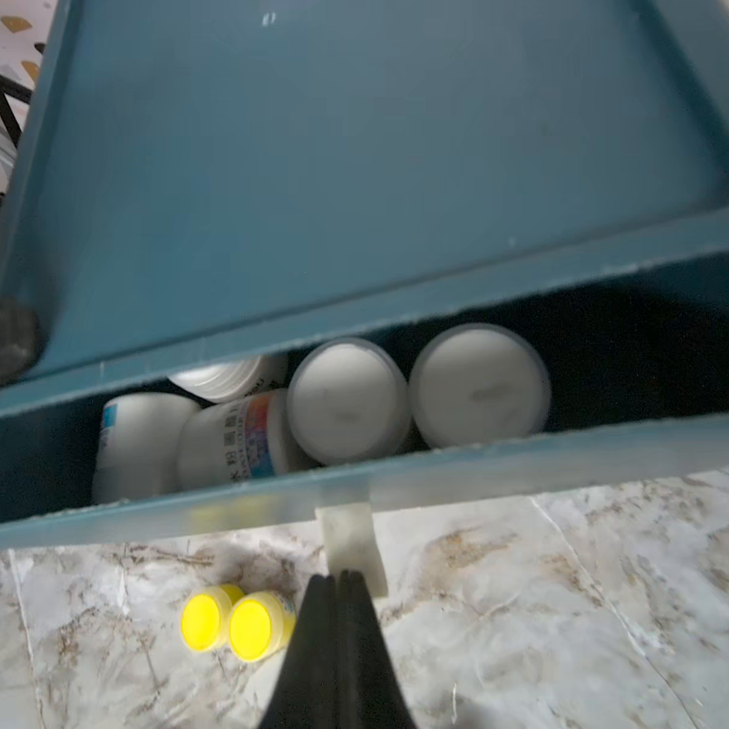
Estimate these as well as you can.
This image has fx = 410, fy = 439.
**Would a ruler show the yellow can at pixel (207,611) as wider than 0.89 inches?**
yes

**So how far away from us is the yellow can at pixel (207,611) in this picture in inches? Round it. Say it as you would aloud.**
ten inches

